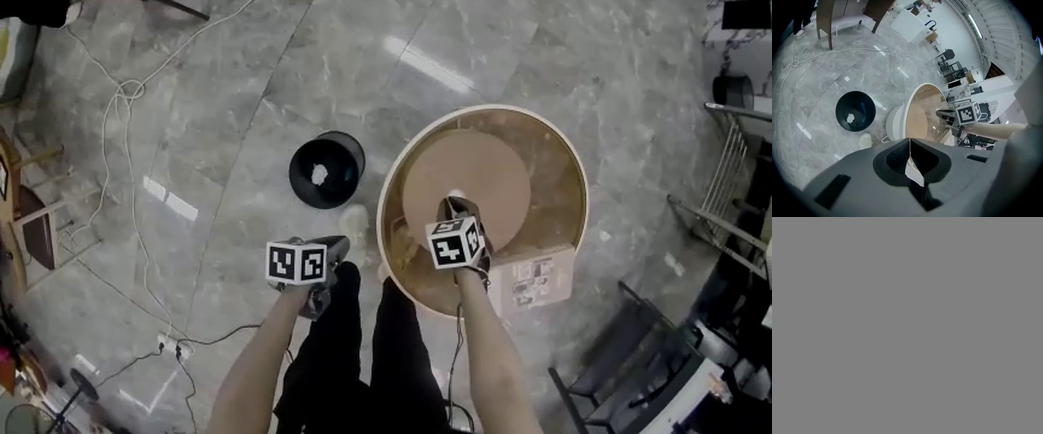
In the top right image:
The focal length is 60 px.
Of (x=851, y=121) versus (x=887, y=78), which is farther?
(x=887, y=78)

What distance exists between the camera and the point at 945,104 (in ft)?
1.795

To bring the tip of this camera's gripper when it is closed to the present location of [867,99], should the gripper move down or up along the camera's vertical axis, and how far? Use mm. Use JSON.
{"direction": "up", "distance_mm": 106}

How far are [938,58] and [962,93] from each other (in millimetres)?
2346

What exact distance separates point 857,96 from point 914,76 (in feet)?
2.999

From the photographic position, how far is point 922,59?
1.342m

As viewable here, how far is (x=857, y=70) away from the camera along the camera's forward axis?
0.478 metres

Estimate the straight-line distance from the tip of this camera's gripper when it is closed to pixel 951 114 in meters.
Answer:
0.208

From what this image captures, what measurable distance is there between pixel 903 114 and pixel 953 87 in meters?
2.085

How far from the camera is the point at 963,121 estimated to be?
0.178m

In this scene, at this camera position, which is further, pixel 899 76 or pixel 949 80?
pixel 949 80

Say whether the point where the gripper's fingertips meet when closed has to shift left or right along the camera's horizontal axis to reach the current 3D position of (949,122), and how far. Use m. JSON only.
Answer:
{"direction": "right", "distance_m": 0.171}

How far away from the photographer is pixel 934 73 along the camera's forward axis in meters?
1.634

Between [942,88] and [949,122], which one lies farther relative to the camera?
[942,88]

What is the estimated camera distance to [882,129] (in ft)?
1.881

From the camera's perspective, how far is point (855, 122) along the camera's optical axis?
422 millimetres

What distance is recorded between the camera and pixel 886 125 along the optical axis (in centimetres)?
53.2

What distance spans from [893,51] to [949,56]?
8.335 feet

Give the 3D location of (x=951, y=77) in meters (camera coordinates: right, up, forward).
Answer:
(2.013, 1.427, 2.503)

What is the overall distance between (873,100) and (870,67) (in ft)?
1.234

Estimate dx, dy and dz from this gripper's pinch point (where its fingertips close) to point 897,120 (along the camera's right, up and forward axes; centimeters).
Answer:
(-9.0, -4.7, 36.4)

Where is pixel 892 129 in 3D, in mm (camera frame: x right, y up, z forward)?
(-119, -163, 447)

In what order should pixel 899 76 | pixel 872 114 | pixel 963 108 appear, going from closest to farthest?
pixel 963 108
pixel 872 114
pixel 899 76

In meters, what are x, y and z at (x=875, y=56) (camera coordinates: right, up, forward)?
(-0.406, 0.633, 0.605)

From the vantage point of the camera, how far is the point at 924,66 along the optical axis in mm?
1337

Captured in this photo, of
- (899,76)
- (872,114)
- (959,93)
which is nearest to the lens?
(872,114)

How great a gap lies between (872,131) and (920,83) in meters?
1.015
